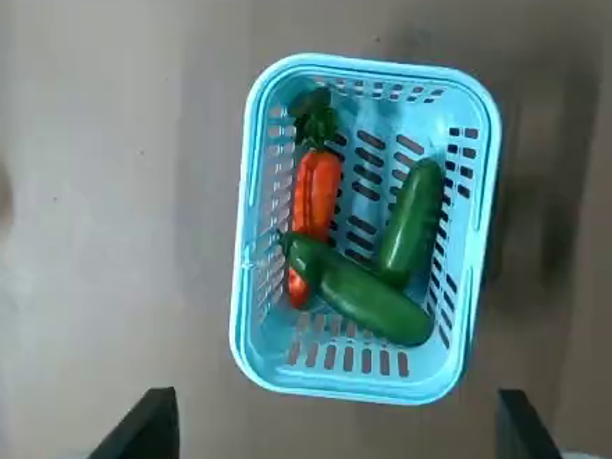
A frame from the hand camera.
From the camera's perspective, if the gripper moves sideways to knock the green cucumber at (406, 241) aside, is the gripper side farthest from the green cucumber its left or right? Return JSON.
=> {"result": "left"}
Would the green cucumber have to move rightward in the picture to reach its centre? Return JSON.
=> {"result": "no"}
